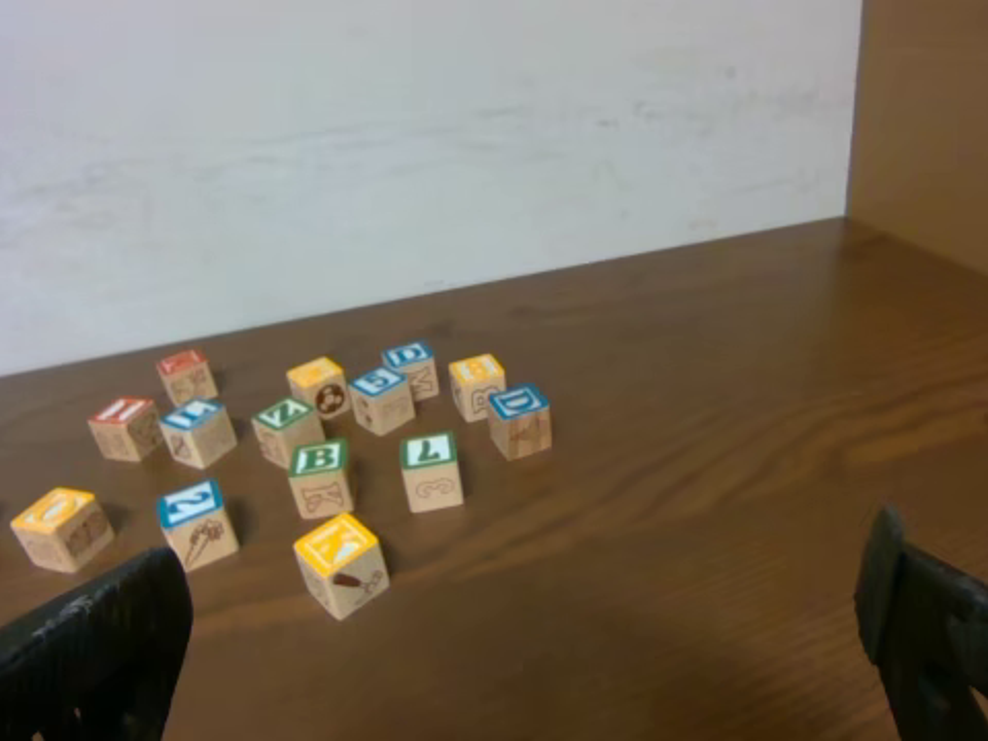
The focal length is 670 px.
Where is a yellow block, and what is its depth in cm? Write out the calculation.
Position in the image: (342, 538)
Opposite edges: (307, 561), (363, 526)
Size in pixels = sqrt((363 - 307)**2 + (561 - 526)**2) = 66 px
Actual size ~ 2.9 cm
Distance from the camera = focal length * actual size / size in pixels = 670 * 2.9 / 66 = 29.4 cm
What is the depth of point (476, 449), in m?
0.41
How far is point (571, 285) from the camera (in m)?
0.62
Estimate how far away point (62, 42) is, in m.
0.47
